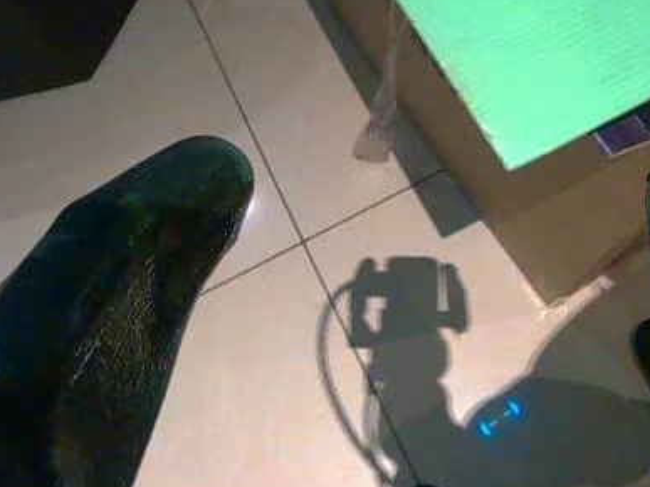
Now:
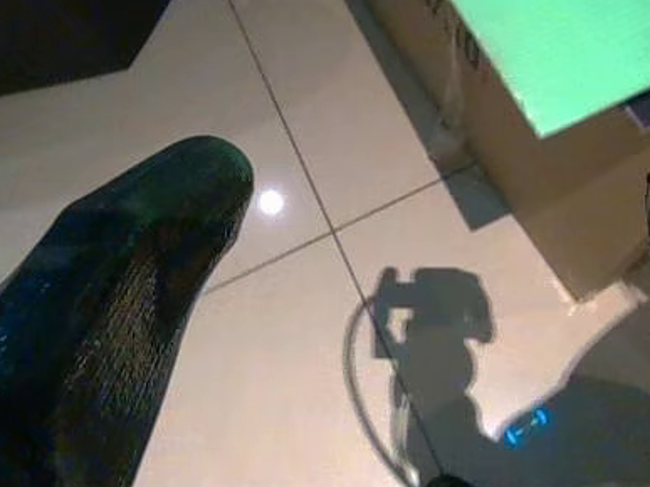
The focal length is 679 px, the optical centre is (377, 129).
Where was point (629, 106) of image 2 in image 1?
[597, 134]
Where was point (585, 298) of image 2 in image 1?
[556, 302]
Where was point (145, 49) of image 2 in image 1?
[106, 59]
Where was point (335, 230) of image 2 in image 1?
[305, 241]
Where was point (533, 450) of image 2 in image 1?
[507, 450]
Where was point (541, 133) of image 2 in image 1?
[510, 165]
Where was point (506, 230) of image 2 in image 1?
[477, 237]
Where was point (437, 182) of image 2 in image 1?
[407, 189]
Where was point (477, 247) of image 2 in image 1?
[449, 253]
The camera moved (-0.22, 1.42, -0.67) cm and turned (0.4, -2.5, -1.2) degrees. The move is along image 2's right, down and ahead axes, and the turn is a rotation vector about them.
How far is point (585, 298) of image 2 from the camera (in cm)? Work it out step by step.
In image 1: (556, 302)
Lens distortion: small
With the camera's turn undone = (556, 302) rotated by (-0.4, 2.5, 1.2) degrees = (585, 313)
Shift in y = 313 - 298 = 15 px
Pixels from centre = 313 - 129 = 184 px
Depth = (focal length × move down - pixels from centre × move ahead) / shift = (679 × 1.42 - 184 × (-0.67)) / 15 = (964.18 - (-123.28)) / 15 = 1087.46 / 15 = 72.5 cm
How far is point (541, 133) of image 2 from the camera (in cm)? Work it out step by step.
In image 1: (510, 165)
Lens distortion: small
With the camera's turn undone = (510, 165) rotated by (-0.4, 2.5, 1.2) degrees = (540, 173)
Shift in y = 173 - 133 = 40 px
Pixels from centre = 173 - 129 = 44 px
Depth = (focal length × move down - pixels from centre × move ahead) / shift = (679 × 1.42 - 44 × (-0.67)) / 40 = (964.18 - (-29.48)) / 40 = 993.66 / 40 = 24.8 cm
